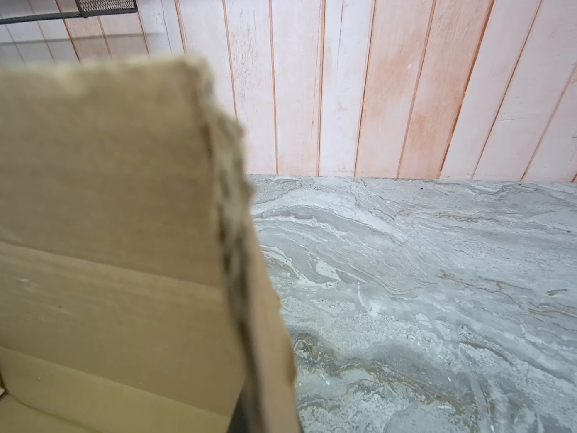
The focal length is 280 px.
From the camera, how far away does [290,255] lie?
0.369 meters

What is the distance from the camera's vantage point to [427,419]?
0.228 m

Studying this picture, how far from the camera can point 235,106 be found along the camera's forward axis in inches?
18.91

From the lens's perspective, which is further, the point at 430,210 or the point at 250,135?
the point at 250,135

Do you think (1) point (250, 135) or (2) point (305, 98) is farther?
(1) point (250, 135)

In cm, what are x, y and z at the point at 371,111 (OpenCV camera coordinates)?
(12.8, -15.5, 46.1)

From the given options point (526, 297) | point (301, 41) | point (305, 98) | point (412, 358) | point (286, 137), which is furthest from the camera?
point (286, 137)

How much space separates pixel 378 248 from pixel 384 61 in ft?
0.837

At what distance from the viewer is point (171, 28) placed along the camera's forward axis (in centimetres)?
42.9

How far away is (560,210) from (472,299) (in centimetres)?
23.2

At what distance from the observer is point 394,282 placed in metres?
0.332

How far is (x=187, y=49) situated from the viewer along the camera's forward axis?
442 mm

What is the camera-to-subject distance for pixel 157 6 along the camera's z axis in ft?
1.363

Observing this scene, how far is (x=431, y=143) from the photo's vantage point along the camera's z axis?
1.563ft

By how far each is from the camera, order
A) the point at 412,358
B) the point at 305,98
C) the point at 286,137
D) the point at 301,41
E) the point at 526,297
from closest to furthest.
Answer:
the point at 412,358
the point at 526,297
the point at 301,41
the point at 305,98
the point at 286,137

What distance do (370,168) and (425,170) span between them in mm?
90

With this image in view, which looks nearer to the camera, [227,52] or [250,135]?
[227,52]

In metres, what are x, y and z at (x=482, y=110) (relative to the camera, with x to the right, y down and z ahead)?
(0.282, -0.145, 0.442)

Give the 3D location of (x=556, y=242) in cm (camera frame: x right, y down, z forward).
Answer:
(32.9, 3.1, 37.7)

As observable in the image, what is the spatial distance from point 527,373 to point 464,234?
0.567 feet

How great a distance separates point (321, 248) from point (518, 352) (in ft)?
0.690

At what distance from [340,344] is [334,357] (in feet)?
0.048

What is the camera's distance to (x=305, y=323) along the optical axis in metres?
0.291
